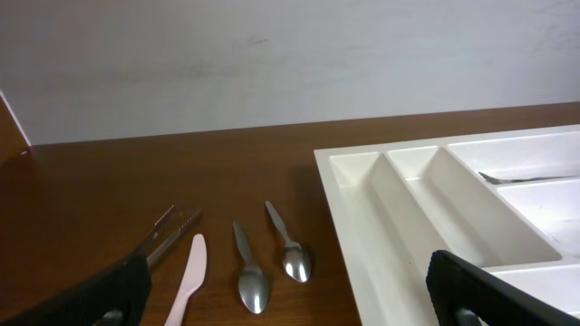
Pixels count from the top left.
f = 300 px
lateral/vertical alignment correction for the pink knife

Correction is 9.9 cm left and 16.4 cm down.

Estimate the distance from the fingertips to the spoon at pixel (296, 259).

It measures 21.2 cm.

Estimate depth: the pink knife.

About 30.1 cm from the camera.

